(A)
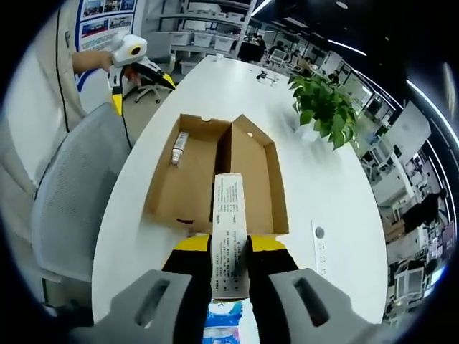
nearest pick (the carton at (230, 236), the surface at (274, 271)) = The surface at (274, 271)
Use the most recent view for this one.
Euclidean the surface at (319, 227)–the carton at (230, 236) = 16.2 inches
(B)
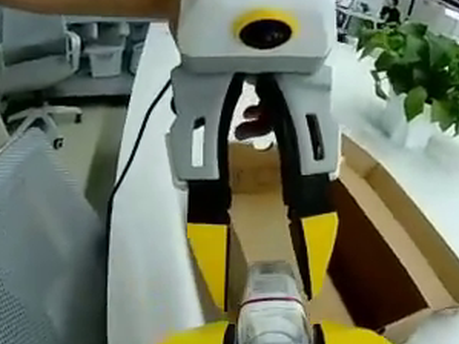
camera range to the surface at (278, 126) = 7.1 inches
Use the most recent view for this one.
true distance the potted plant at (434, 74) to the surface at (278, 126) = 22.9 inches
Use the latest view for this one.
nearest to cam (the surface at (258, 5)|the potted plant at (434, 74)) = The surface at (258, 5)
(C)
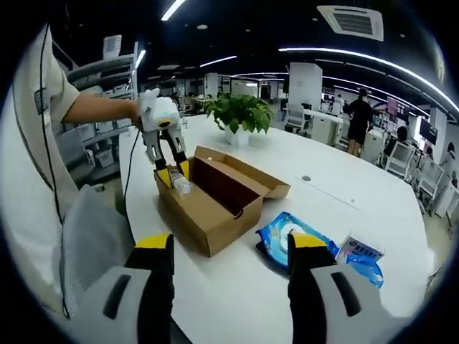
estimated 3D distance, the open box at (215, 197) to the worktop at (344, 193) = 18.7 inches
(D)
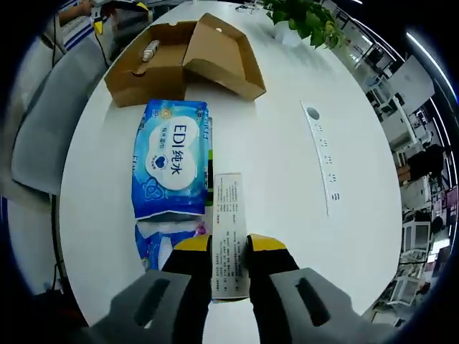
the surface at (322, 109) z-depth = 13.5 inches
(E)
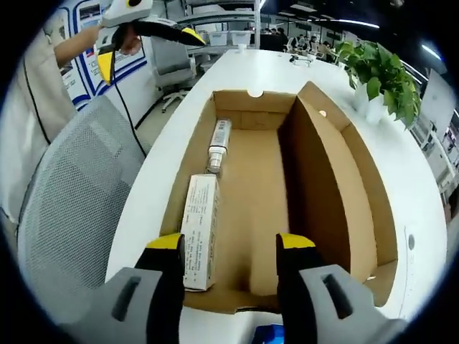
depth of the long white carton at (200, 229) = 5.0 inches
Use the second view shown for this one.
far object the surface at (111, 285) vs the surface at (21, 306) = The surface at (111, 285)
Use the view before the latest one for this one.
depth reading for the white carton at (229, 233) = 4.4 inches
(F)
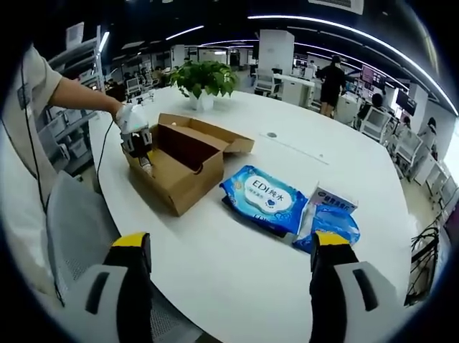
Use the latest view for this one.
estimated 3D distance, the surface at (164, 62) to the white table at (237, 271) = 278.8 inches
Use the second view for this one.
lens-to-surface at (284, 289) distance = 5.3 inches
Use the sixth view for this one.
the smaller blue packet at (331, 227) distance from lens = 8.5 inches
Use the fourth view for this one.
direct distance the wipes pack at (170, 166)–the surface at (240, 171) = 4.3 inches
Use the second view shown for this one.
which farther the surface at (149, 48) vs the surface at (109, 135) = The surface at (109, 135)
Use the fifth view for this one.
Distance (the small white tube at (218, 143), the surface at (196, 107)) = 8.0 inches
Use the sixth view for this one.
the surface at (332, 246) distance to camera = 2.9 inches
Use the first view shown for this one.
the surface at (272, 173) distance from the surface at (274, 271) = 15.0 inches
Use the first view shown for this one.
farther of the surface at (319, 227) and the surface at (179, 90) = The surface at (179, 90)
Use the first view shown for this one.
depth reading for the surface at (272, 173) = 16.8 inches
